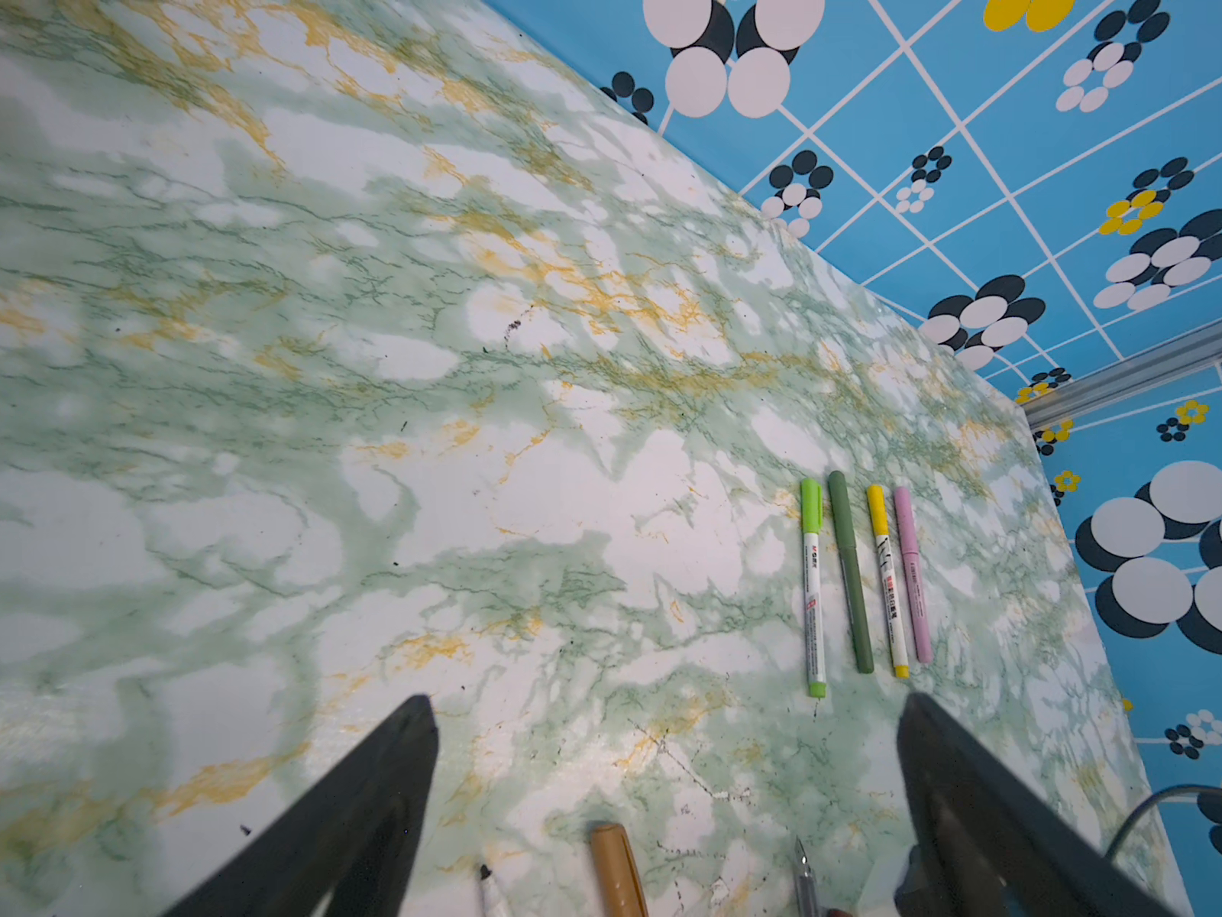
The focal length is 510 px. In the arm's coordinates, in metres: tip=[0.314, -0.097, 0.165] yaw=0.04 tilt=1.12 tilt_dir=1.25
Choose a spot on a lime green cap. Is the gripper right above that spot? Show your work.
Lime green cap: at (809, 485)
Going straight down, the gripper lands at: (430, 738)
Gap right in the image ≈ 0.236 m
Gap up in the image ≈ 0.157 m
Image right, in the arm's axes = (cos(yaw), sin(yaw)) = (cos(0.04), sin(0.04)) = (0.999, 0.040)
Image up, in the arm's axes = (-sin(yaw), cos(yaw)) = (-0.040, 0.999)
Move = gap right · image right + gap up · image up = 0.236 · (0.999, 0.040) + 0.157 · (-0.040, 0.999) = (0.229, 0.166) m
Goal = tip + move = (0.314, -0.097) + (0.229, 0.166) = (0.543, 0.069) m
Distance to move = √(0.229² + 0.166²) = 0.283 m
Lined up (within 0.02 m)? 0.283 ≥ 0.02, so no
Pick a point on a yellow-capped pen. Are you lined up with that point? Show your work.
Yellow-capped pen: at (874, 491)
Going straight down, the gripper lands at: (430, 738)
Gap right in the image ≈ 0.321 m
Gap up in the image ≈ 0.172 m
Image right, in the arm's axes = (cos(yaw), sin(yaw)) = (cos(0.04), sin(0.04)) = (0.999, 0.040)
Image up, in the arm's axes = (-sin(yaw), cos(yaw)) = (-0.040, 0.999)
Move = gap right · image right + gap up · image up = 0.321 · (0.999, 0.040) + 0.172 · (-0.040, 0.999) = (0.314, 0.185) m
Goal = tip + move = (0.314, -0.097) + (0.314, 0.185) = (0.628, 0.088) m
Distance to move = √(0.314² + 0.185²) = 0.364 m
Lined up (within 0.02 m)? 0.364 ≥ 0.02, so no
